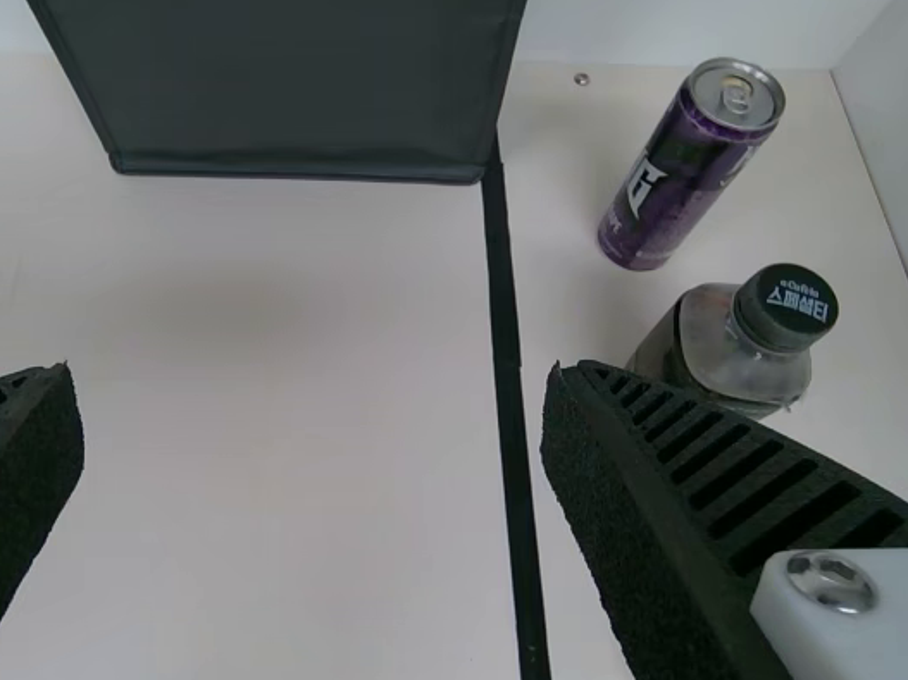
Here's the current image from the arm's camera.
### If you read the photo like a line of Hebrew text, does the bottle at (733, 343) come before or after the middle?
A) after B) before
B)

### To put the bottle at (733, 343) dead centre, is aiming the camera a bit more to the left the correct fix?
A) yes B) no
B)

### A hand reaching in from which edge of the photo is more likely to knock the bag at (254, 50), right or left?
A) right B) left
B)

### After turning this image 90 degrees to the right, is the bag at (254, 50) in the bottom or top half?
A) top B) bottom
A)

